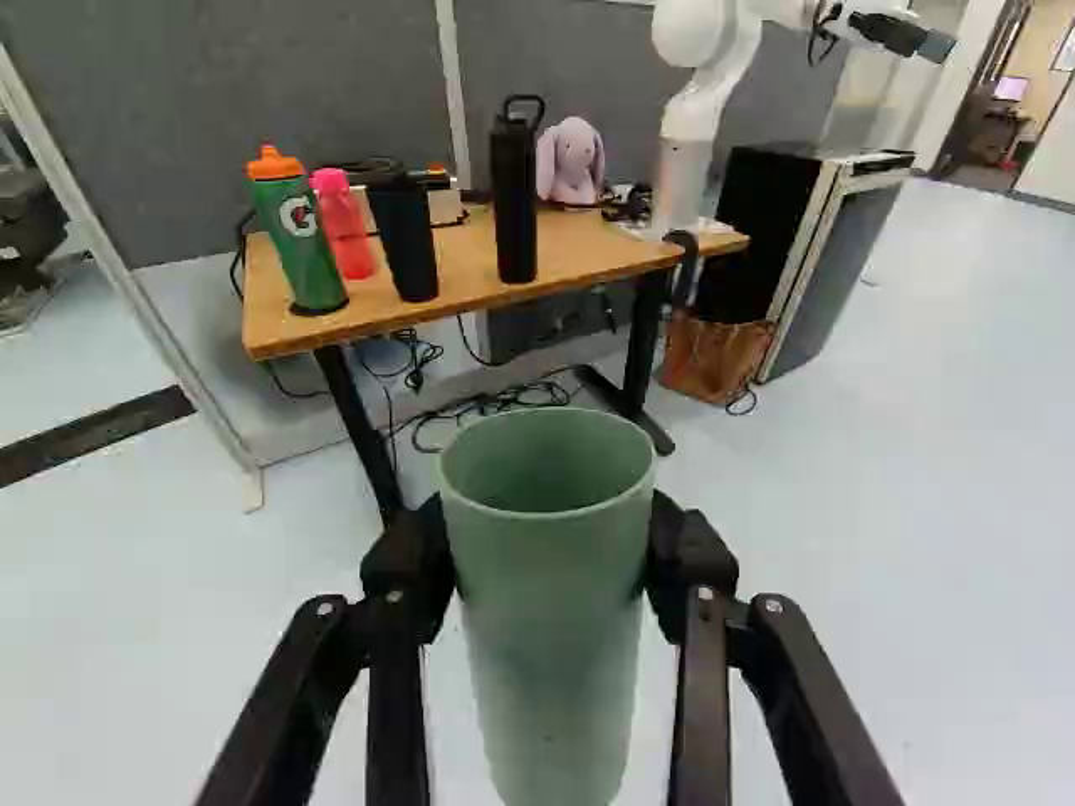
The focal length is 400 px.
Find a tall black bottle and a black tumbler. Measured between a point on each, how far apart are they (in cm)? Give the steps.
Tall black bottle: pixel (514, 198), depth: about 67.2 cm
Black tumbler: pixel (405, 237), depth: about 63.4 cm
Gap in the image plane: about 18.9 cm
Depth gap = 67.2 - 63.4 = 3.8 cm
Straight-line distance = sqrt(gap in the image plane^2 + depth gap^2) = sqrt(18.9^2 + 3.8^2) = 19.3 cm
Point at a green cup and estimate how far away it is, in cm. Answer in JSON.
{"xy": [553, 645], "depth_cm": 12.2}
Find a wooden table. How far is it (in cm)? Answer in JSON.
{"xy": [595, 254], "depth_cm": 86.3}
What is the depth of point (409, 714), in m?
0.091
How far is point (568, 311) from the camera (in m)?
1.587
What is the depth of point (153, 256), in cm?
91.9
